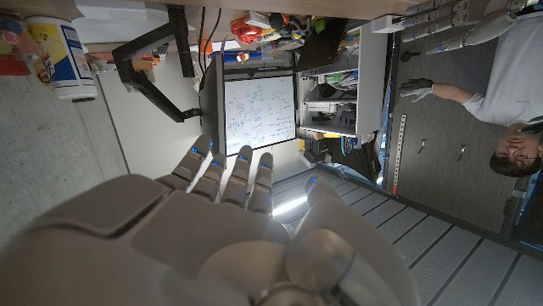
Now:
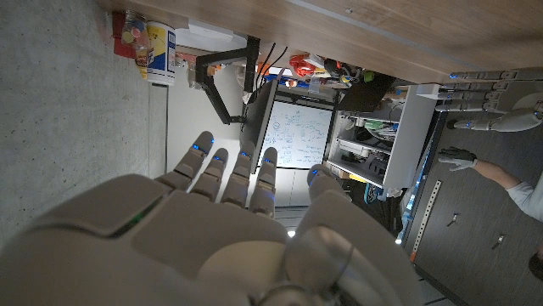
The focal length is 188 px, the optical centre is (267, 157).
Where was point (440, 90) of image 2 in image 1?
[394, 21]
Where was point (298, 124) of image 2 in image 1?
[262, 99]
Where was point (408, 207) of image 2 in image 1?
[382, 147]
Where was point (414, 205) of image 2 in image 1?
[387, 143]
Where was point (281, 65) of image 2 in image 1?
[222, 36]
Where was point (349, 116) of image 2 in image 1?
[310, 75]
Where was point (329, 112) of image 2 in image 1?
[290, 77]
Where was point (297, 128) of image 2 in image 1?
[262, 104]
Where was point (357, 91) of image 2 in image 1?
[312, 46]
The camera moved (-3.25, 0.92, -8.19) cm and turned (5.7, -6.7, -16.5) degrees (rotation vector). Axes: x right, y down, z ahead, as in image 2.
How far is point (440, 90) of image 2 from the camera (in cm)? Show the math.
Same point in image 1: (394, 21)
Lens distortion: small, but non-square pixels can throw off triangulation
Depth ~ 83.5 cm
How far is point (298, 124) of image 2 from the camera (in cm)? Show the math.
Same point in image 1: (262, 99)
Lens distortion: small
Without the rotation = (262, 99) rotated by (-5.7, 6.7, 16.5) degrees = (297, 122)
Parallax in y = 122 - 124 = -2 px, too small to triangulate
Depth ~ 241.0 cm
